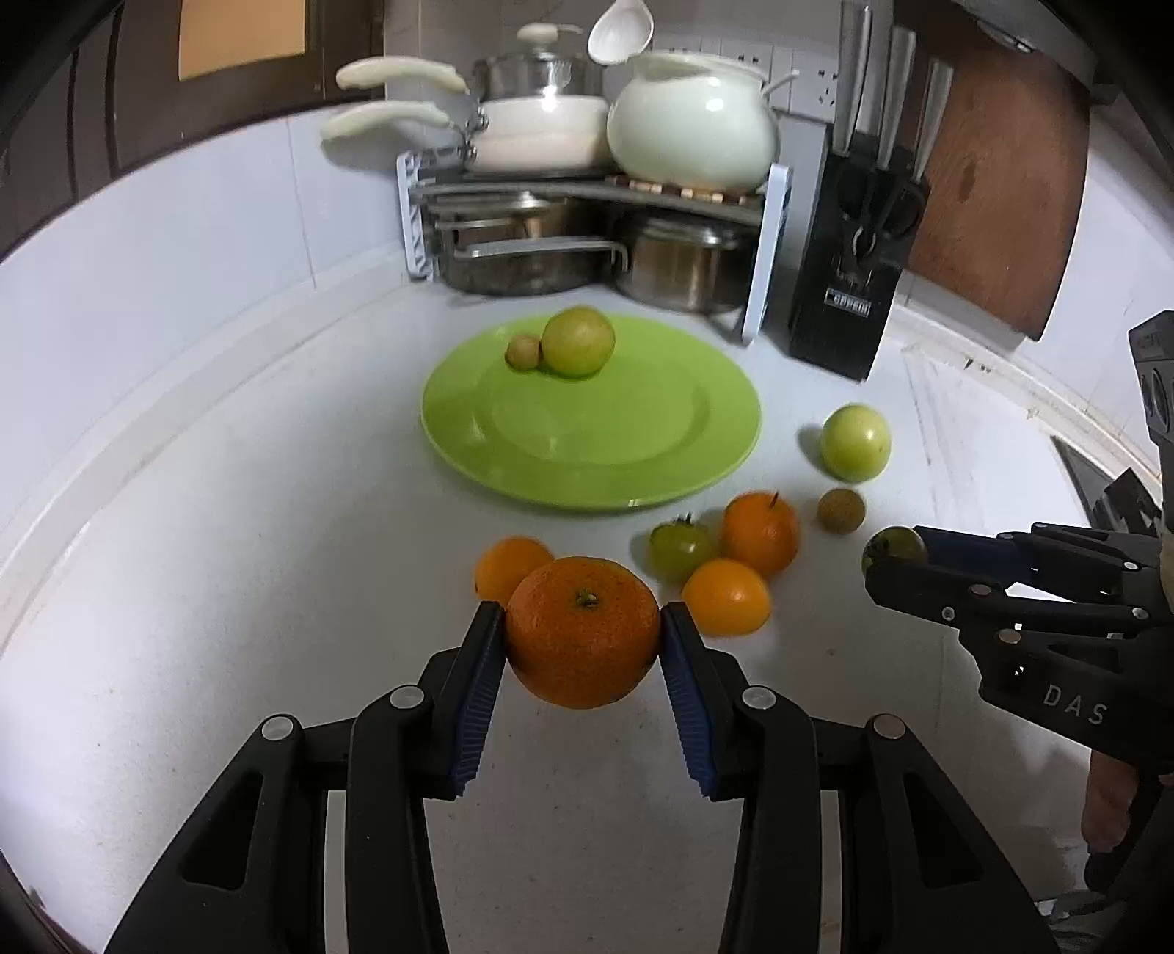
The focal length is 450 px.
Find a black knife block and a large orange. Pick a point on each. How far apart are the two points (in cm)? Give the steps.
Black knife block: at (841, 306), depth ≈ 31.3 cm
Large orange: at (580, 621), depth ≈ 10.1 cm
Gap in the image plane ≈ 29.2 cm
Depth gap = 31.3 - 10.1 = 21.2 cm
Total distance = √(gap in the image plane² + depth gap²) = √(29.2² + 21.2²) = 36.1 cm
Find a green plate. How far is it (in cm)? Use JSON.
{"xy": [670, 415], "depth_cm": 28.3}
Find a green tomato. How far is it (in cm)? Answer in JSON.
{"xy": [853, 442], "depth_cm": 23.2}
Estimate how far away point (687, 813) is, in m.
0.131
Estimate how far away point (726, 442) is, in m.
0.251
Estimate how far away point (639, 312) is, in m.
0.414
